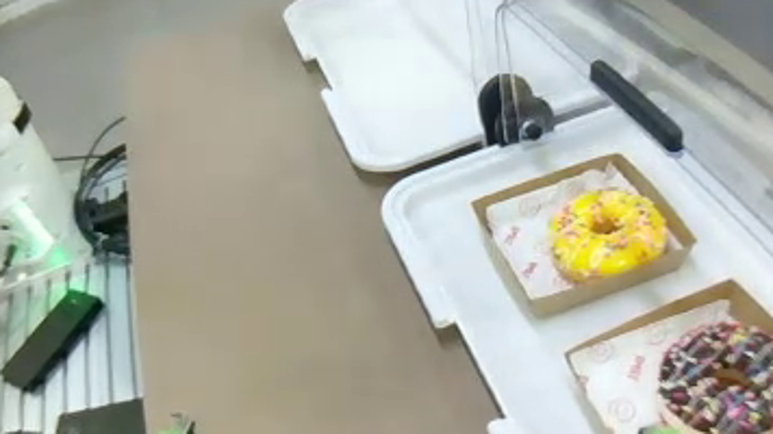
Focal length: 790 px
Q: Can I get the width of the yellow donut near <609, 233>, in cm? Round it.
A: 9 centimeters.
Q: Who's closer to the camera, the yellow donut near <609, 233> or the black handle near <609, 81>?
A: The black handle.
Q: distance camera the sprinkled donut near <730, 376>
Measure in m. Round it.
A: 0.46 meters.
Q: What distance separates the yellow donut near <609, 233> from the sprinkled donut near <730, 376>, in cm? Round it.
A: 17 centimeters.
